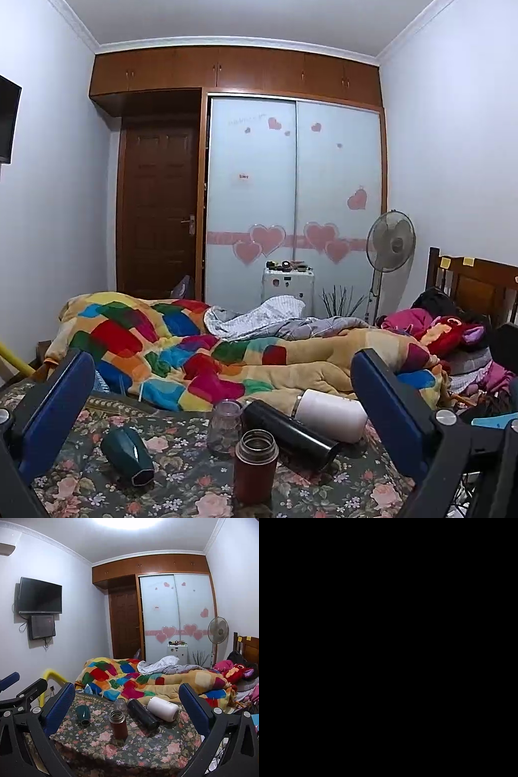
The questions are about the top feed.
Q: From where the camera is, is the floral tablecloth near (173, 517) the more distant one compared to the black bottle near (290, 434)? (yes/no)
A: no
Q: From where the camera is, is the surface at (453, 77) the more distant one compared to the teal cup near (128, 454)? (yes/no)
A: yes
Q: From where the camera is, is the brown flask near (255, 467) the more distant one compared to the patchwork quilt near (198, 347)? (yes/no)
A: no
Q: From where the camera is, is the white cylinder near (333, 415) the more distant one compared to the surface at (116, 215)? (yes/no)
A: no
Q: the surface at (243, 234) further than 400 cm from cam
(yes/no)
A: no
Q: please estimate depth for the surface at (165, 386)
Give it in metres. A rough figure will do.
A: around 0.81 m
